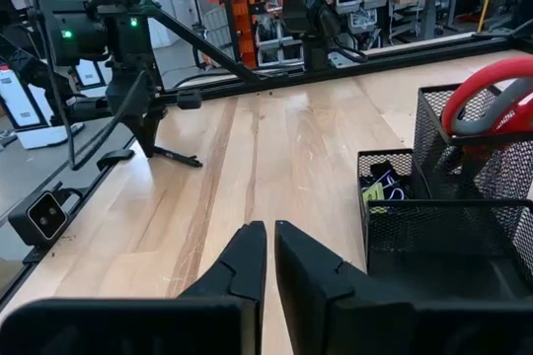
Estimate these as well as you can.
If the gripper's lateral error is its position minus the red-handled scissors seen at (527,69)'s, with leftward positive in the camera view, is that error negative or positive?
positive
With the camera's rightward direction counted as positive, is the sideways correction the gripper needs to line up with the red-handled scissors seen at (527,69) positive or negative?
positive
